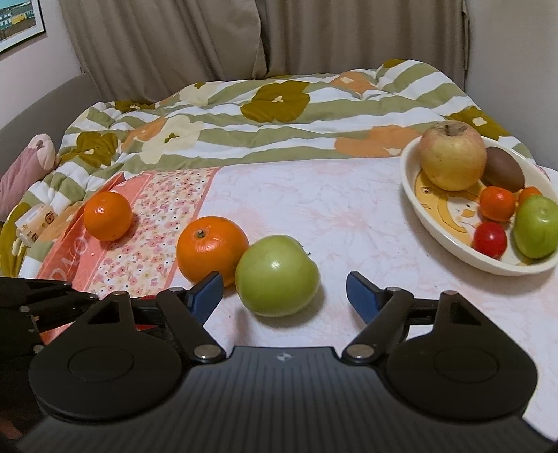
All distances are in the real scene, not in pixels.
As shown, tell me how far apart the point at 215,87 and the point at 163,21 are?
49.9 cm

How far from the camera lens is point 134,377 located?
4.2 centimetres

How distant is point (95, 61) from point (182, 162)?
1201mm

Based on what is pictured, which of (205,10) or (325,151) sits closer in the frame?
(325,151)

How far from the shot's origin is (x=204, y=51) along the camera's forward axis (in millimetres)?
1094

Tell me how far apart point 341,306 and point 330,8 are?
1.29m

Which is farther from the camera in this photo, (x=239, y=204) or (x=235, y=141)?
(x=235, y=141)

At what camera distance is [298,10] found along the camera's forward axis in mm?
937

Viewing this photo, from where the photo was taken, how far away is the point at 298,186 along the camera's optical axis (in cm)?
27.7

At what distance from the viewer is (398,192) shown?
0.25 meters

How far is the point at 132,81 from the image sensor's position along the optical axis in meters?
1.22

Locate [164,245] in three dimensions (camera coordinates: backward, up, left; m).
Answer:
(-0.245, -0.031, 0.120)

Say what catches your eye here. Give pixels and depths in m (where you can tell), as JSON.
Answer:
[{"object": "loose green apple", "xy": [278, 276], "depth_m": 0.151}, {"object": "yellow apple", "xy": [452, 160], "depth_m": 0.193}, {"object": "kiwi", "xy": [504, 169]}, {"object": "white bowl", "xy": [446, 240], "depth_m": 0.164}, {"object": "large orange", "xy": [212, 251], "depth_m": 0.180}]

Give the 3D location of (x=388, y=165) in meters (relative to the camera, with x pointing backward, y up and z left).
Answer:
(-0.281, 0.057, -0.123)

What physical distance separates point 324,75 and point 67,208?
3.997 feet

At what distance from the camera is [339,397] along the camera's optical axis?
0.139ft

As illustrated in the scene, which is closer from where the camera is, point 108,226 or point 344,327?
point 344,327

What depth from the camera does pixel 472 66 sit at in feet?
2.91
